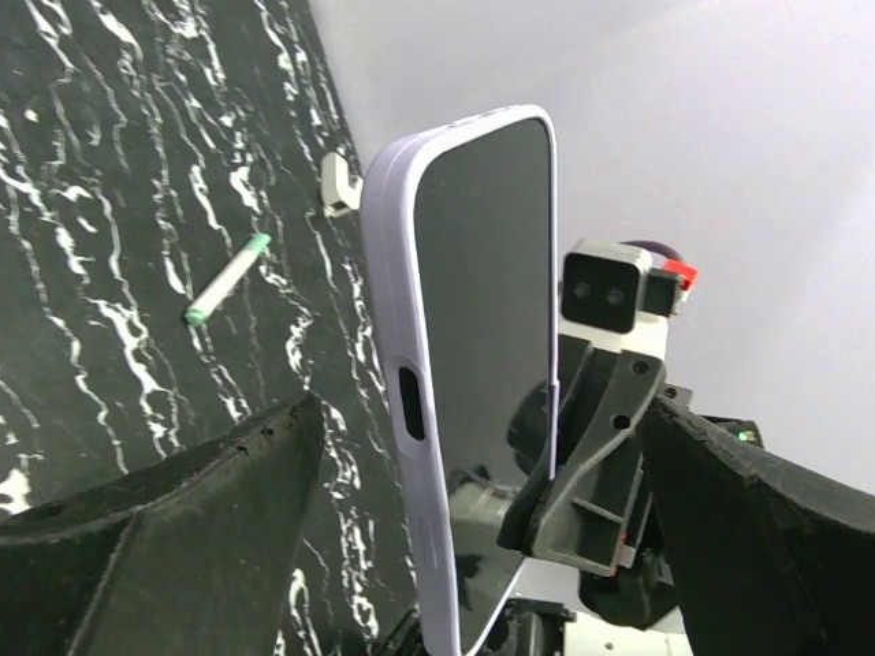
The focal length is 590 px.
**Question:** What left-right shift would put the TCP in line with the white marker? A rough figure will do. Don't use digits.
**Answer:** twenty centimetres to the left

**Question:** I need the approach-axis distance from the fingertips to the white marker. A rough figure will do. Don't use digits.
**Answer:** twenty-one centimetres

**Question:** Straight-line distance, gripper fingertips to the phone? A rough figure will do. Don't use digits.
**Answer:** five centimetres

